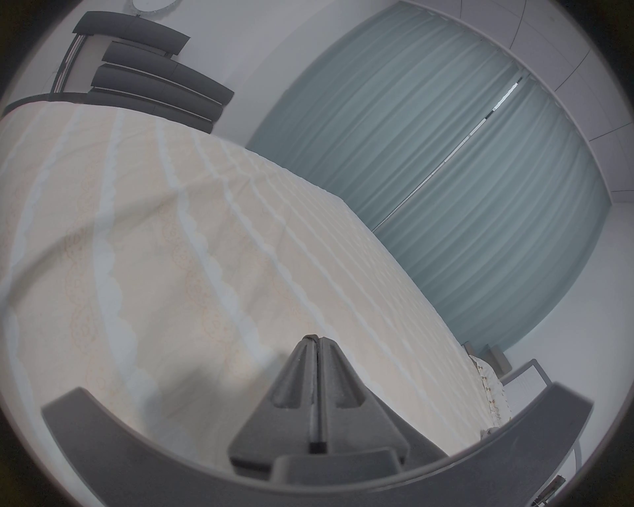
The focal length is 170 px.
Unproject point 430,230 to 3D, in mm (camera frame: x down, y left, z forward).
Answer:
(-168, -843, 1113)

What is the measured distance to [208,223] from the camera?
0.495 feet

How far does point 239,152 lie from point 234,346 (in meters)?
0.44

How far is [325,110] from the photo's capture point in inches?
50.32

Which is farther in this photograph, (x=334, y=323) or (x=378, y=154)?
(x=378, y=154)

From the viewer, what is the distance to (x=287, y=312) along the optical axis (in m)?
0.15

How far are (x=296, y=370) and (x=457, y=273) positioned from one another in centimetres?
147.6

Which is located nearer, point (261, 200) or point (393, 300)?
point (261, 200)

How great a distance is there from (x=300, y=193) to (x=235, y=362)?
449mm

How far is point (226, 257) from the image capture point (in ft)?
0.46

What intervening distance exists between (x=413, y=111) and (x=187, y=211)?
162.9 centimetres

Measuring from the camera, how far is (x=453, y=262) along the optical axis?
1067 millimetres

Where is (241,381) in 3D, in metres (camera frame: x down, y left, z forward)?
(0.077, 0.045, 0.083)

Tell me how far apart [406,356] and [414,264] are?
3.718 feet

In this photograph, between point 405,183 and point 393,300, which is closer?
point 393,300

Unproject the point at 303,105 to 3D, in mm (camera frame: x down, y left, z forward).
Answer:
(-1441, 124, 1354)

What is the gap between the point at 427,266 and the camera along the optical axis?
1.16 meters

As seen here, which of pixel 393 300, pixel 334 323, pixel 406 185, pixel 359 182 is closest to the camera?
pixel 334 323

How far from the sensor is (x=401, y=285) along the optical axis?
1.974ft

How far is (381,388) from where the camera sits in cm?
15.1

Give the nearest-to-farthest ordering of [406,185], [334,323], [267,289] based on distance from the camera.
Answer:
[267,289]
[334,323]
[406,185]

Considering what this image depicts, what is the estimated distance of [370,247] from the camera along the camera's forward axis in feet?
2.14

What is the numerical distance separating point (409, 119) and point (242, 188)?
4.836 ft
